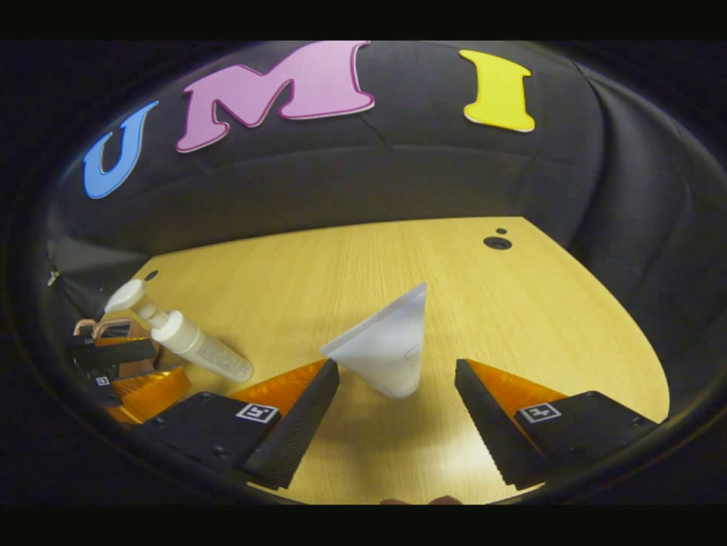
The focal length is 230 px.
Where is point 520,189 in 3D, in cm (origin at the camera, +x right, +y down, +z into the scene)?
(36.1, -24.1, 41.0)

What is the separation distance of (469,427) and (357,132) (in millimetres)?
495

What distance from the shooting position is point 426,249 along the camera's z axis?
0.360 metres

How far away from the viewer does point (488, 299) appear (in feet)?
0.820

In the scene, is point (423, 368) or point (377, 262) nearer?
point (423, 368)

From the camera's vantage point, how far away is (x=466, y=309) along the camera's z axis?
24.1 centimetres

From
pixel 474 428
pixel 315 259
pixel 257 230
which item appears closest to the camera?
pixel 474 428

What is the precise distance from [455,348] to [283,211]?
444mm

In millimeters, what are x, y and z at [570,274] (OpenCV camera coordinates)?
(351, -7, 266)

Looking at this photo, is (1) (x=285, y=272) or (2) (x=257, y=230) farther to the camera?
(2) (x=257, y=230)

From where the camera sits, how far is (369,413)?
0.520 feet

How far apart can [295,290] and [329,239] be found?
159 mm

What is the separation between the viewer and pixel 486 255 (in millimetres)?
325

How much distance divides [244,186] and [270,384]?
45.7 centimetres

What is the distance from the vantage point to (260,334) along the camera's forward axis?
253 mm

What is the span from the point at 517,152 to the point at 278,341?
591 mm

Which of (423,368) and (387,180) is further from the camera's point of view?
(387,180)

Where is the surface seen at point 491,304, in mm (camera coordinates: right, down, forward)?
(152, 41, 242)

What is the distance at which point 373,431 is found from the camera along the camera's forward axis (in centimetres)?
14.3

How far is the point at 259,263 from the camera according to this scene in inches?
15.36

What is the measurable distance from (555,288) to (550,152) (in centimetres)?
40.3

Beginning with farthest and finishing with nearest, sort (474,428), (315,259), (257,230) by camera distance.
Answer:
(257,230) > (315,259) > (474,428)

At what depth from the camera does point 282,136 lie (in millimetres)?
324
